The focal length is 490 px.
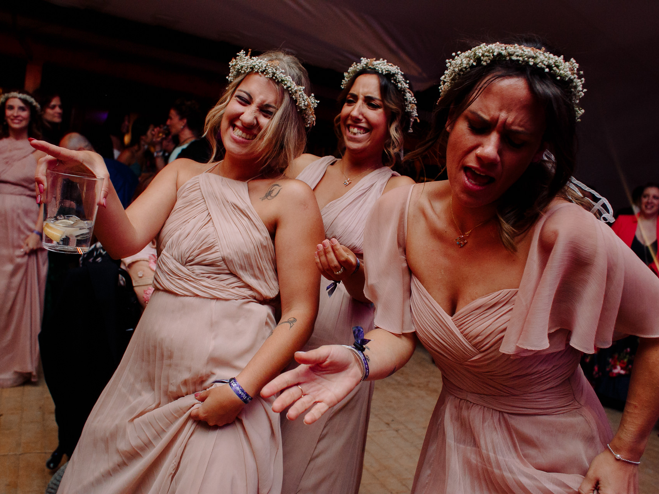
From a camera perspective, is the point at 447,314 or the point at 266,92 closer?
the point at 447,314

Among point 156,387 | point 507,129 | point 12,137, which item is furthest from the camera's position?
point 12,137

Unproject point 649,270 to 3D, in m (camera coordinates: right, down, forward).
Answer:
(0.75, 0.05, 1.16)

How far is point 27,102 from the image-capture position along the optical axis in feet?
12.5

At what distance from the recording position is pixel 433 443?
4.92ft

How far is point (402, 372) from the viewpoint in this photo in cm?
505

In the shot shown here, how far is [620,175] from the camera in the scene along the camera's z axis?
199 inches

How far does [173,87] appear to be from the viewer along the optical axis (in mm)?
6187

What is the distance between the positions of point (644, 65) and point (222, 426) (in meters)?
4.51

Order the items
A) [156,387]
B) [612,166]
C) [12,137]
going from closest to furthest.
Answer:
1. [156,387]
2. [12,137]
3. [612,166]

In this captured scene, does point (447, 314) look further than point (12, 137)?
No

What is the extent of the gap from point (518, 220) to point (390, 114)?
117cm

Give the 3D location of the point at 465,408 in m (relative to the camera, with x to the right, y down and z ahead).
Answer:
(0.38, 0.46, 1.39)

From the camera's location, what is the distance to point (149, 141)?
5.71m

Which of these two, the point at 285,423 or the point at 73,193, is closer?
the point at 73,193

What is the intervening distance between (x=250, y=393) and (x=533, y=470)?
781 mm

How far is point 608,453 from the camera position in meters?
1.20

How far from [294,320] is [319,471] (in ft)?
2.21

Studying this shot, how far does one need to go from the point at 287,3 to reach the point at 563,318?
4.08 metres

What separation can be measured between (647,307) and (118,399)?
1553 mm

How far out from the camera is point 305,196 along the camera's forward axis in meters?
1.70

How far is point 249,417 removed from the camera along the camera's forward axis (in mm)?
1489

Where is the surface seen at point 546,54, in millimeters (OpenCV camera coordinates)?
(527, -466, 1207)
